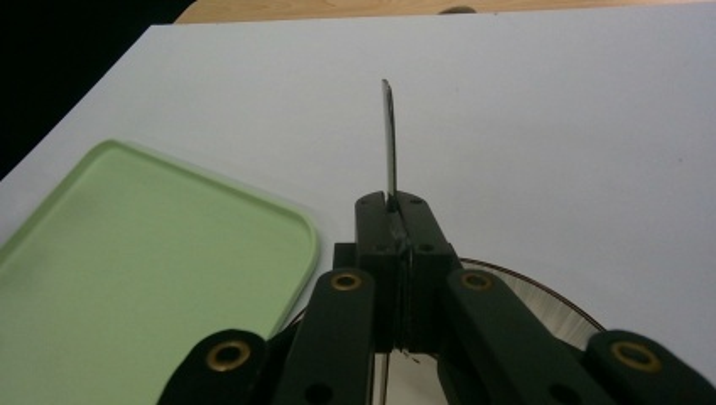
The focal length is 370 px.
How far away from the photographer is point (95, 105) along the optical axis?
1.761ft

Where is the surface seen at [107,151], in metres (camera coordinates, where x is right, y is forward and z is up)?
(-0.304, 0.443, 0.062)

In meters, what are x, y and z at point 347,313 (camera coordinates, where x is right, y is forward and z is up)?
(-0.002, 0.063, -0.019)

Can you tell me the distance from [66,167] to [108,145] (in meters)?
0.083

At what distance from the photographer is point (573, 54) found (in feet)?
0.840

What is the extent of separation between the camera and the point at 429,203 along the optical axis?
0.239 meters

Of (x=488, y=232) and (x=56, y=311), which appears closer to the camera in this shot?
(x=488, y=232)

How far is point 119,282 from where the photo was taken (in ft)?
1.026

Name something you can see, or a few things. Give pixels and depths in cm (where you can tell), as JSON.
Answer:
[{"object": "tray", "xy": [144, 260], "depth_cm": 31.5}, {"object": "plate", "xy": [547, 307], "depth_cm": 15.0}, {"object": "thin handle", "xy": [389, 140]}]

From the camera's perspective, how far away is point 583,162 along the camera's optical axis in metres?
0.214

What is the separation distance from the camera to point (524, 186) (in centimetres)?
22.1

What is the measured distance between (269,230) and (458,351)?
0.221m

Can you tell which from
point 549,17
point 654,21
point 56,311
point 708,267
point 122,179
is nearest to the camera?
point 708,267

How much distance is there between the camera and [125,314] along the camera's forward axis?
0.953 ft

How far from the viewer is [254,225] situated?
0.929ft

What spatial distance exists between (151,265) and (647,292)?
0.340 meters

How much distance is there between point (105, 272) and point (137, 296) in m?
0.058

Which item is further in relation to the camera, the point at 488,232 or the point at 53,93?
the point at 53,93
